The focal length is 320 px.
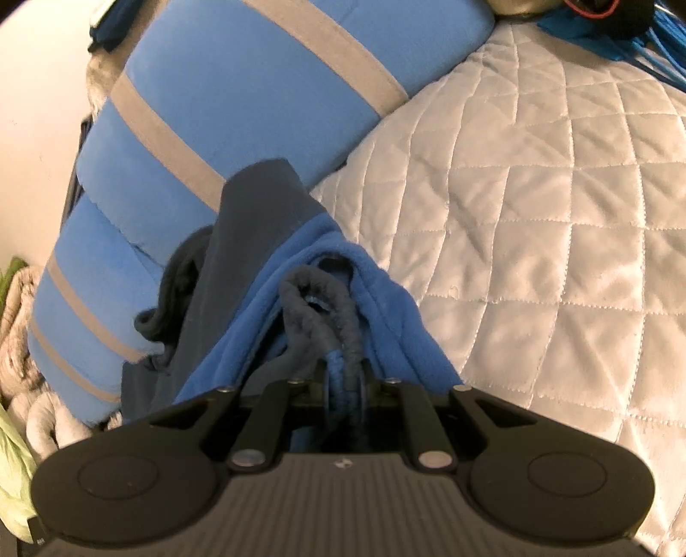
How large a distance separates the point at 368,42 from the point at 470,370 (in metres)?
0.323

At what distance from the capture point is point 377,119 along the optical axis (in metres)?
0.319

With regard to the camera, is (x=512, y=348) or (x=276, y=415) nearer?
(x=276, y=415)

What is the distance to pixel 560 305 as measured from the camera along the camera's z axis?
123 millimetres

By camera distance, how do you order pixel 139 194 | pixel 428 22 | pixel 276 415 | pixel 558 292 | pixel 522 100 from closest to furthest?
pixel 276 415, pixel 558 292, pixel 522 100, pixel 428 22, pixel 139 194

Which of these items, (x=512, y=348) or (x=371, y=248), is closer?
(x=512, y=348)

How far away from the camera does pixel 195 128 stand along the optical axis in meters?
0.312

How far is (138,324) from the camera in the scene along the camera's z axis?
38.4 centimetres

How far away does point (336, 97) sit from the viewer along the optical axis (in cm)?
29.9

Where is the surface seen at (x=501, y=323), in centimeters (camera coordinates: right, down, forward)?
(7.9, 1.7, 14.3)

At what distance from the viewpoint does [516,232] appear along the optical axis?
0.157 m

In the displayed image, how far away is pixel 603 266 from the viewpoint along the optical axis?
0.113m

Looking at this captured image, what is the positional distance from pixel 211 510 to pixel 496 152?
9.26 inches

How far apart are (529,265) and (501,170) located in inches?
2.92

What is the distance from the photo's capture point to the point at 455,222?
0.195 m

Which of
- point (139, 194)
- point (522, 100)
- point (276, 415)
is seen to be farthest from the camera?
point (139, 194)

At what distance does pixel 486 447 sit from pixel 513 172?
17.7cm

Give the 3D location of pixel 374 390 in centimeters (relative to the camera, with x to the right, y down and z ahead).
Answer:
(1.0, 3.2, 9.7)

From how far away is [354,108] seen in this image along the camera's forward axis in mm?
308

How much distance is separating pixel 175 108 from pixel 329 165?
0.204 meters

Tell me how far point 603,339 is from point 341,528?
0.130 meters

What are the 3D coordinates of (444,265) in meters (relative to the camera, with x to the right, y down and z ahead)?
(0.063, -0.014, 0.188)
